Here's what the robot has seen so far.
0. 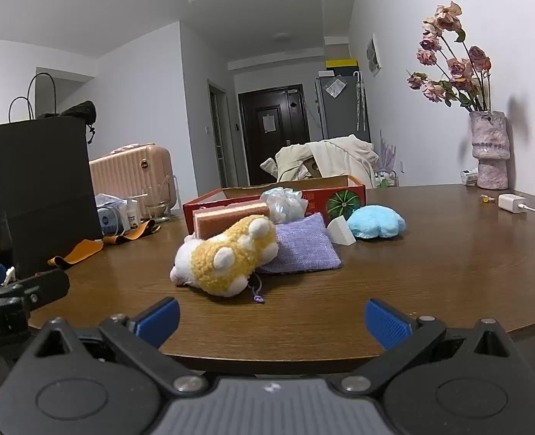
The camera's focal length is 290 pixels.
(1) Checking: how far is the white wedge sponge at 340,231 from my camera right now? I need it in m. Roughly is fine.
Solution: 0.40 meters
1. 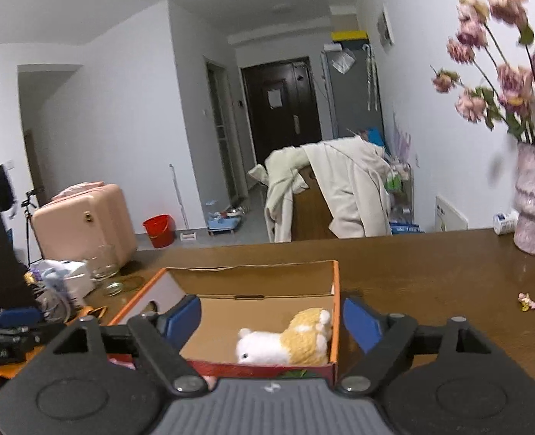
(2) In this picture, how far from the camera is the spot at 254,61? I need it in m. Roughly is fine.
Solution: 4.36 meters
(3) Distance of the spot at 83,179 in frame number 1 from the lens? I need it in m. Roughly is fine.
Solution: 3.18 meters
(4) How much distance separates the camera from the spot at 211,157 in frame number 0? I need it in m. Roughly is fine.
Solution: 3.62 meters
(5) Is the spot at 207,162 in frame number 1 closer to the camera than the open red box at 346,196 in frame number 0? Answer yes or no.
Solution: no
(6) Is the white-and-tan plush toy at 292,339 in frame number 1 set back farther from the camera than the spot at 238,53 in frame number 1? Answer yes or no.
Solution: no
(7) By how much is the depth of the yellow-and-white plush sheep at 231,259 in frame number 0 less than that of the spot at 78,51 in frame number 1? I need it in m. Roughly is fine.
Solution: 2.29 meters
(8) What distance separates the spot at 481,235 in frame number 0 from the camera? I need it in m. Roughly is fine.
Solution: 0.34 meters
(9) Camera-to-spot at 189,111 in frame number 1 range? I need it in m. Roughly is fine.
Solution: 2.86 meters
